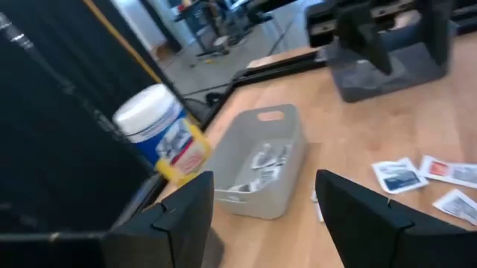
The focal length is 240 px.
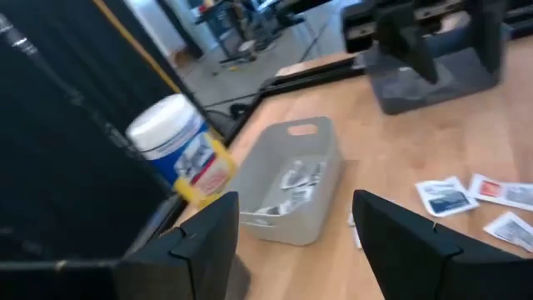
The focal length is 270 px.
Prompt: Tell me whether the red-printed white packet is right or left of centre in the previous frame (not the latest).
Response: right

